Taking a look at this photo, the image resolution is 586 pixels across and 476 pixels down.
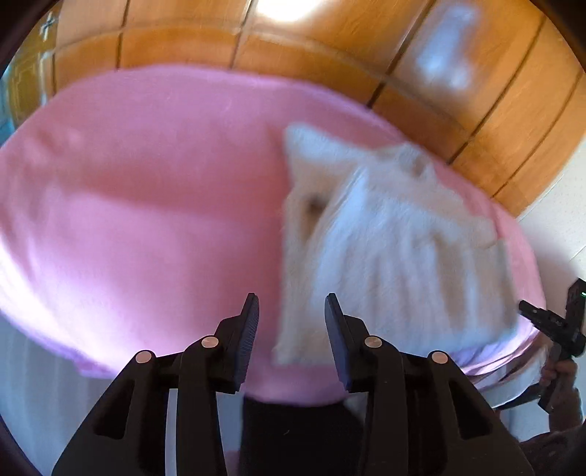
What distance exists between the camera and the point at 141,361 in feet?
0.203

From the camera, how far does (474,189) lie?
581 mm

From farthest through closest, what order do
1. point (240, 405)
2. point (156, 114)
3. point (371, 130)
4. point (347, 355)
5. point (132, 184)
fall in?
point (371, 130)
point (156, 114)
point (132, 184)
point (240, 405)
point (347, 355)

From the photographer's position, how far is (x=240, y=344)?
0.262 feet

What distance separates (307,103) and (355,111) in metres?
0.162

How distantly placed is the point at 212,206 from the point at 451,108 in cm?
71.5

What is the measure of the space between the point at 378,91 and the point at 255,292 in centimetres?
60.2

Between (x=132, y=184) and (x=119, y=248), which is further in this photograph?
(x=132, y=184)

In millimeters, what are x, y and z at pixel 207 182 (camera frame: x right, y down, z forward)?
(-81, -60, 205)

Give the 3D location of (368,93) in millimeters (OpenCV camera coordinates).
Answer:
(209, -403, 479)

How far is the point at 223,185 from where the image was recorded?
210mm

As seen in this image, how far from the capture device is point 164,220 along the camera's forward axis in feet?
0.545

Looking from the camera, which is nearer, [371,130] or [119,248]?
[119,248]

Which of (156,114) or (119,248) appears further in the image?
(156,114)

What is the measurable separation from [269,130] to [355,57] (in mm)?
369

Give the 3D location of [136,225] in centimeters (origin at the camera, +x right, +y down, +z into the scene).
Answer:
(-12.6, -1.5, 15.3)

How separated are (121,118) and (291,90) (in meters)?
0.360

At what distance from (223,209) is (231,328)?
129 millimetres

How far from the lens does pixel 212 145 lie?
0.792 feet

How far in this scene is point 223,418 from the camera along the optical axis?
101 mm

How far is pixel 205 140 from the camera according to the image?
0.243 metres

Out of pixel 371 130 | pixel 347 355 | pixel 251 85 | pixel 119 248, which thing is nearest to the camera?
pixel 347 355

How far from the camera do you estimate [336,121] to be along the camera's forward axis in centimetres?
40.2
